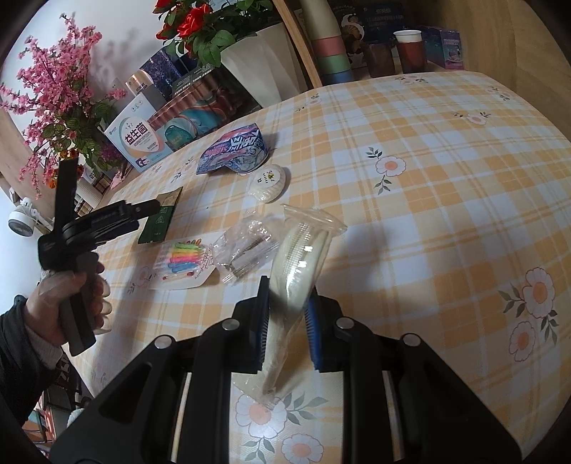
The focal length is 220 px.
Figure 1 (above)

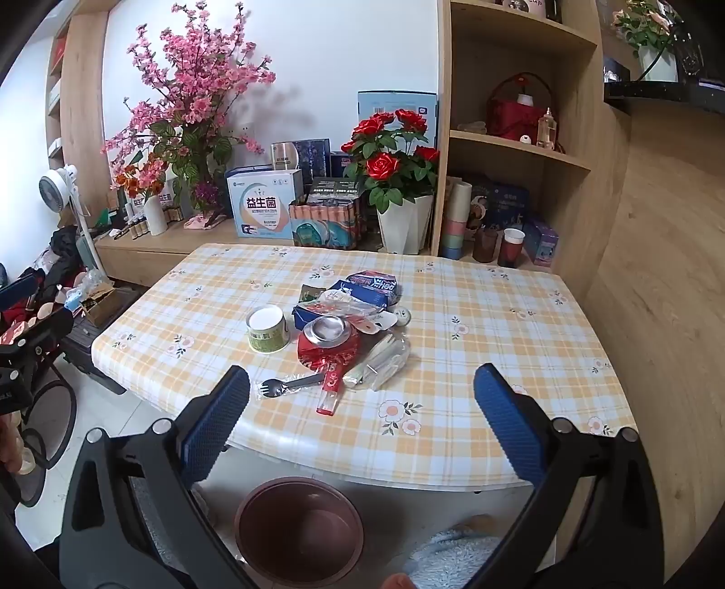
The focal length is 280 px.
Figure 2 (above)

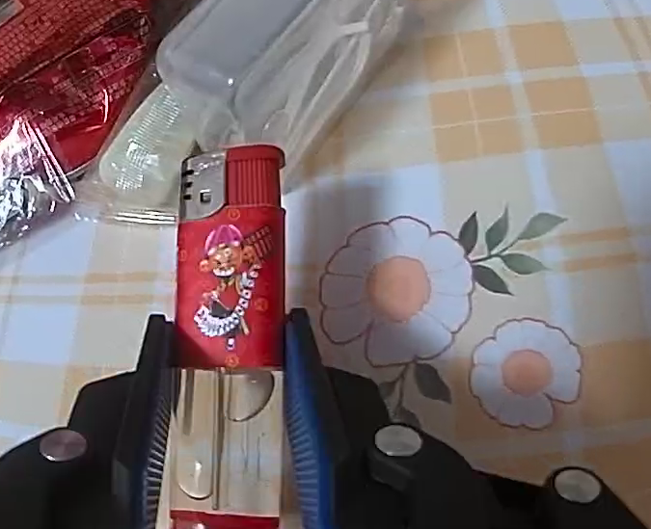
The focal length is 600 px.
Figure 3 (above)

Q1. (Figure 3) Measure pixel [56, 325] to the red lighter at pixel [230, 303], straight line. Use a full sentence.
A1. Pixel [56, 325] and the red lighter at pixel [230, 303] are 3.2 inches apart.

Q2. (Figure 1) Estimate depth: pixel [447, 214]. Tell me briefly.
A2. The distance between the lens and pixel [447, 214] is 5.4 inches.

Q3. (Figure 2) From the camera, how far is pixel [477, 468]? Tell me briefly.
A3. The camera sees pixel [477, 468] at a depth of 11.8 inches.

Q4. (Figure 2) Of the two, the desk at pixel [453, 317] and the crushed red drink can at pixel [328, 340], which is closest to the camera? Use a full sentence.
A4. When the desk at pixel [453, 317] and the crushed red drink can at pixel [328, 340] are compared by distance to the camera, the closer is the crushed red drink can.

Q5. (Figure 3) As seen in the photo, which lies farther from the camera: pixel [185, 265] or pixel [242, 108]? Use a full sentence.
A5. From the camera's viewpoint, the farther of pixel [185, 265] and pixel [242, 108] is pixel [242, 108].

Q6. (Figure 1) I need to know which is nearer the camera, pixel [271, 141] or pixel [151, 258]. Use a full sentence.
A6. Checking pixel [271, 141] against pixel [151, 258], the one with less depth is pixel [151, 258].

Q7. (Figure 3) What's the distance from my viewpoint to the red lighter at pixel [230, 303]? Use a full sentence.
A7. The z-distance from the camera to the red lighter at pixel [230, 303] is 4.5 inches.

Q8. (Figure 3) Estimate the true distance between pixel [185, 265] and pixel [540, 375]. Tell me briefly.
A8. The distance from pixel [185, 265] to pixel [540, 375] is 3.3 inches.

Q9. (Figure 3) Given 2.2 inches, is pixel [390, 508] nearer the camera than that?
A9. no

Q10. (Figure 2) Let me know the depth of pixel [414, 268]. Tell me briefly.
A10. The distance from the camera to pixel [414, 268] is 28.4 inches.

